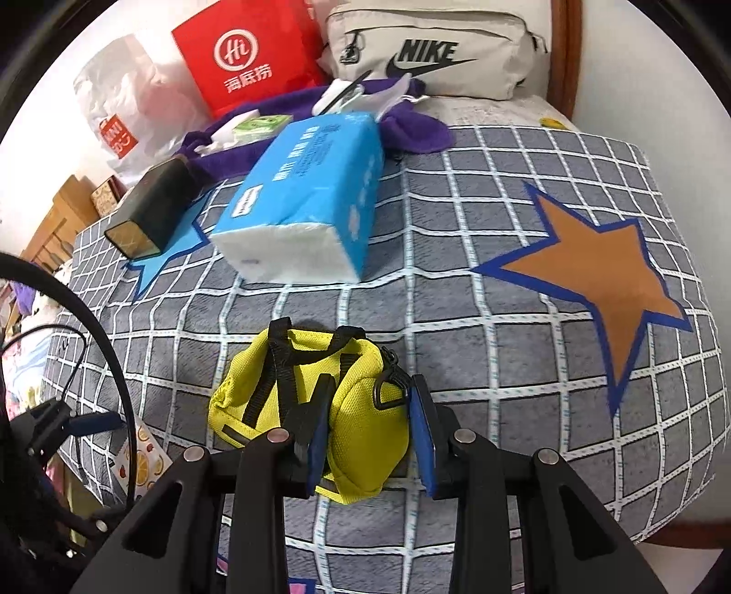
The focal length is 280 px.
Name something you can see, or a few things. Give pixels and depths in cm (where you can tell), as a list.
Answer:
- white Miniso bag [124, 110]
- red bag [246, 50]
- Nike pouch [433, 50]
- purple cloth [410, 128]: 23.0 cm
- blue tissue pack [305, 197]: 14.5 cm

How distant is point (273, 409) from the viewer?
128mm

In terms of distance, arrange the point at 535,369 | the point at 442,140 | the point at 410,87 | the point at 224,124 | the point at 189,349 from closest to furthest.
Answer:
the point at 535,369 → the point at 189,349 → the point at 442,140 → the point at 410,87 → the point at 224,124

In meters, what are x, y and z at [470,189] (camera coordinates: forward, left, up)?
(0.209, -0.083, 0.101)

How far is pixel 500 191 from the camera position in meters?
0.20

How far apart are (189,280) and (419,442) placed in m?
0.23

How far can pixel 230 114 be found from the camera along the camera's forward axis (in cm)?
37.3

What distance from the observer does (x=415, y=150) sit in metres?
0.24

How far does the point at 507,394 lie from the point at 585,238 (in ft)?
0.48

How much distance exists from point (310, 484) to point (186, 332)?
0.554 ft

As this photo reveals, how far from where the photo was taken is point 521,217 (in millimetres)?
187

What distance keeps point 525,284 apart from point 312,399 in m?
0.14

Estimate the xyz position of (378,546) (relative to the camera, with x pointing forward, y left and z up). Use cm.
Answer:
(9.6, -0.3, -10.8)

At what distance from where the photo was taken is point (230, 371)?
0.433 ft

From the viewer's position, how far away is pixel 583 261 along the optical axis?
0.16 m

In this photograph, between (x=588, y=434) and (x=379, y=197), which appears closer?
(x=588, y=434)

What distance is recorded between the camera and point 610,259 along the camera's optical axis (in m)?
0.15

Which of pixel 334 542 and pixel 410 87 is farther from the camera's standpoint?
pixel 410 87
